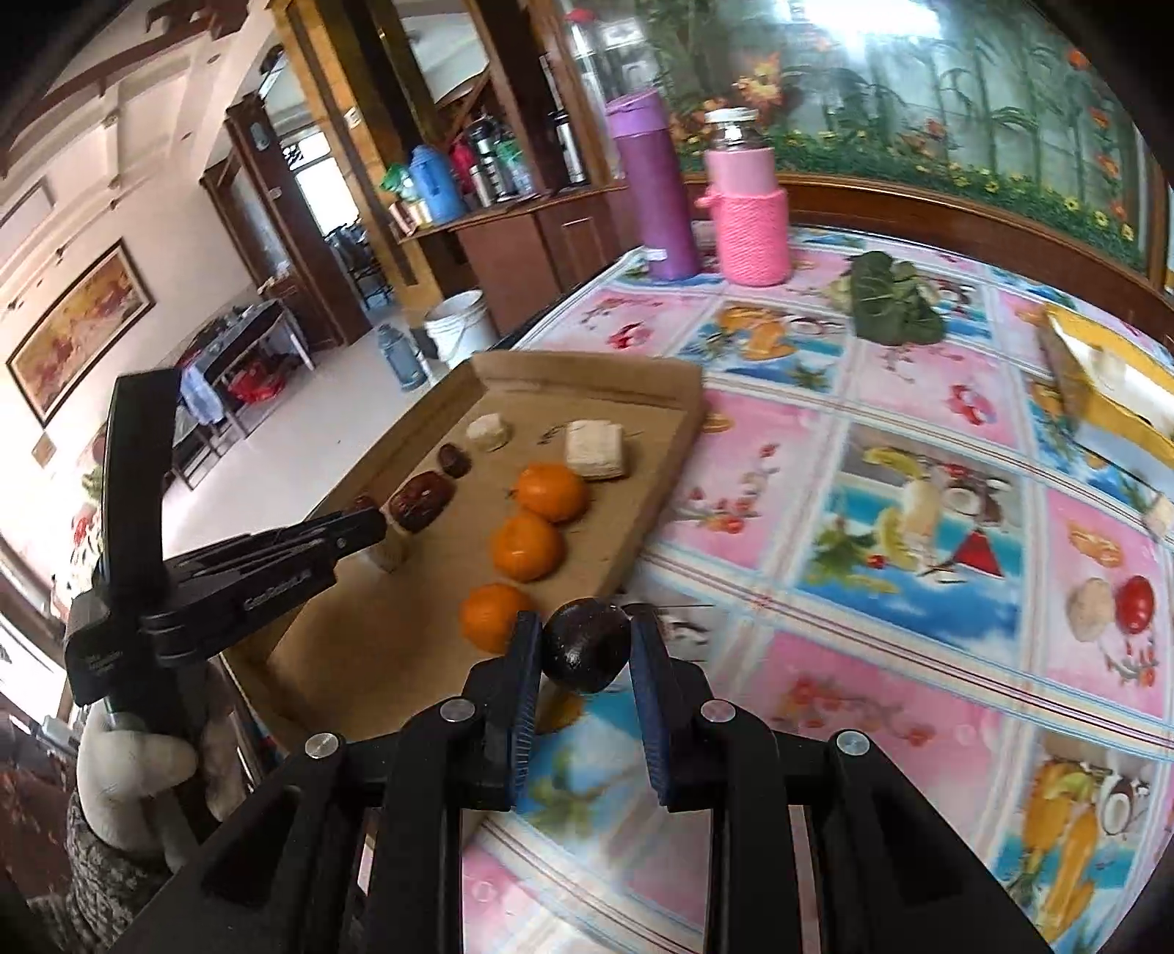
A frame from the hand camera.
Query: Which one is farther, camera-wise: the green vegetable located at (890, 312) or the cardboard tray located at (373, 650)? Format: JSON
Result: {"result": "green vegetable"}
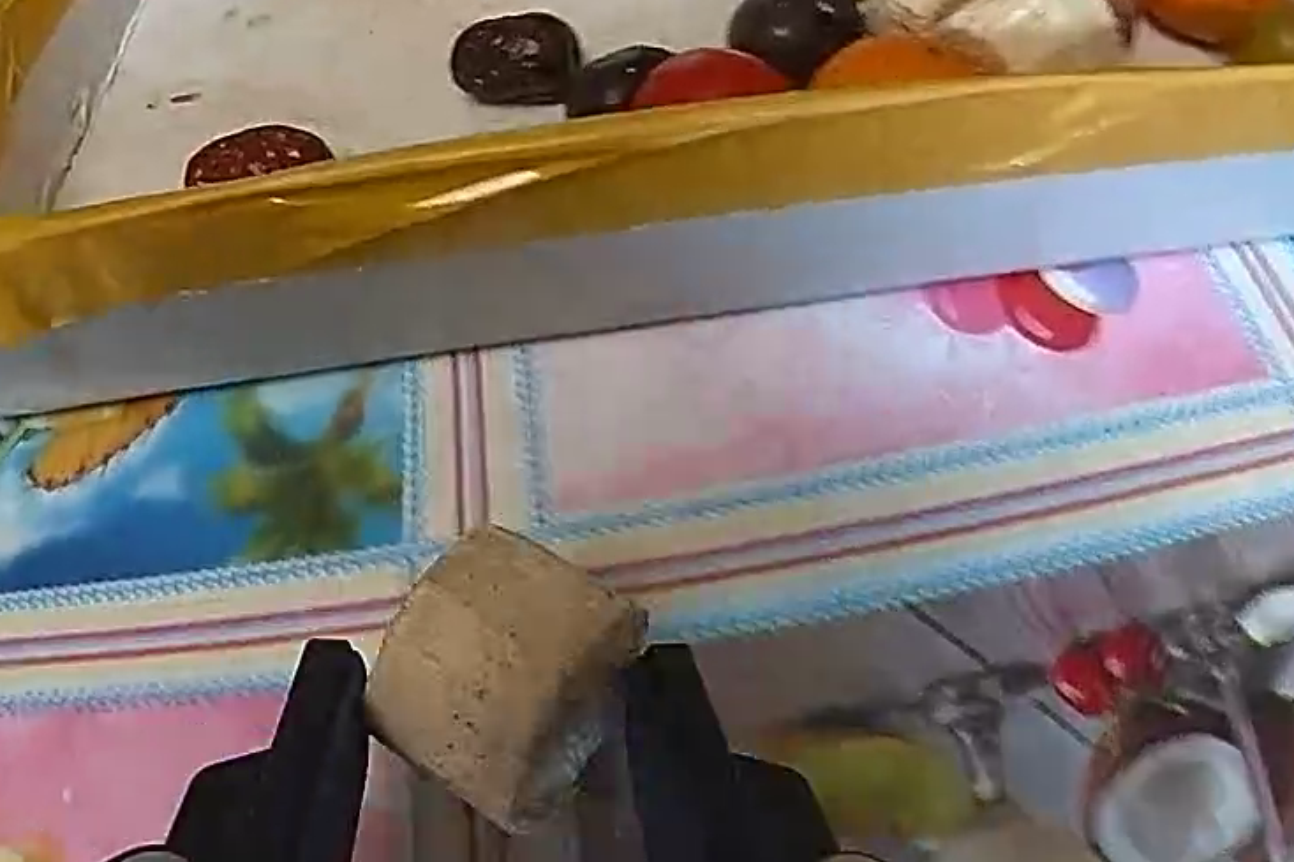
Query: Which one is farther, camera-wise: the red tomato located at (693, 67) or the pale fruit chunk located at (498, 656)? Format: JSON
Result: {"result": "red tomato"}
